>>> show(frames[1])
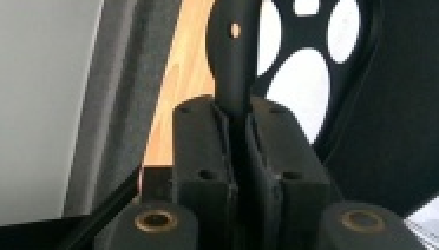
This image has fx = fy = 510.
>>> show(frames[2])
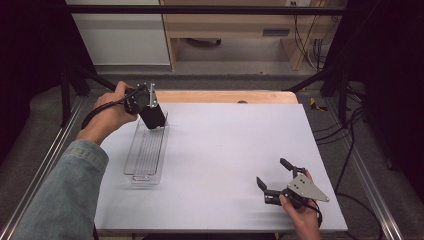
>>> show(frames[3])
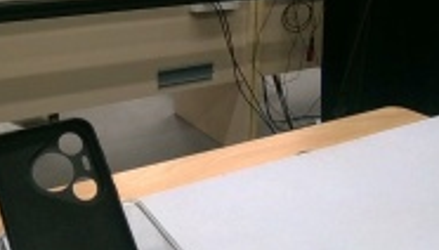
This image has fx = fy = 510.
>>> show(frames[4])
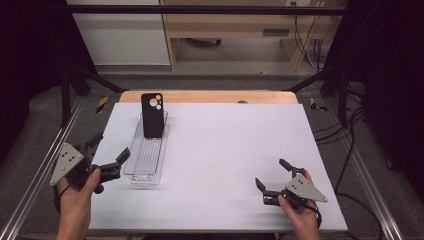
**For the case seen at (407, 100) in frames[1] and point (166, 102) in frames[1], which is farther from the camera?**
Point (166, 102) in frames[1].

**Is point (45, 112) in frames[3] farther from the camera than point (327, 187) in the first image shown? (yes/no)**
Yes.

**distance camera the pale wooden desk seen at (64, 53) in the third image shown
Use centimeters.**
146.3 centimeters.

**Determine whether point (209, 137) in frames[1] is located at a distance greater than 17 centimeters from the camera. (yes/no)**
No.

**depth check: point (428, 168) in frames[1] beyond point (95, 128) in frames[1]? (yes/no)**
No.

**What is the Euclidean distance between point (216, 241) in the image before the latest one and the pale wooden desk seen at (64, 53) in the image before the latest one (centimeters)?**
115.3 centimeters.

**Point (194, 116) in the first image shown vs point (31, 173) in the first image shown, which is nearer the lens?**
Point (194, 116) in the first image shown.

